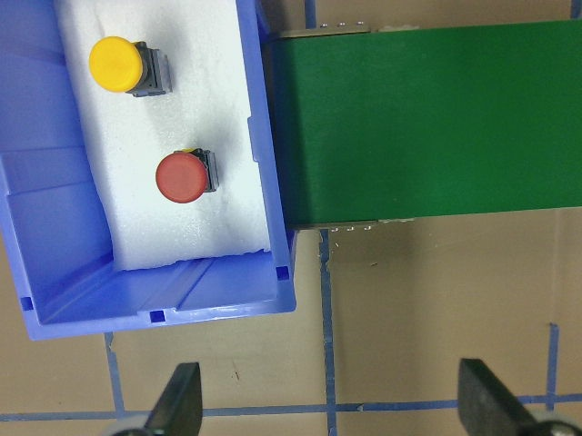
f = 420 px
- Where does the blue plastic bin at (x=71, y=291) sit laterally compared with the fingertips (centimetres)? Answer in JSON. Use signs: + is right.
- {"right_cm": -19.7}
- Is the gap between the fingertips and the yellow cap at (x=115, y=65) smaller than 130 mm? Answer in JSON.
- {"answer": false}
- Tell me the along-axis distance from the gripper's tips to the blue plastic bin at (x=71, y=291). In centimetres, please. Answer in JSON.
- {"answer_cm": 18.4}
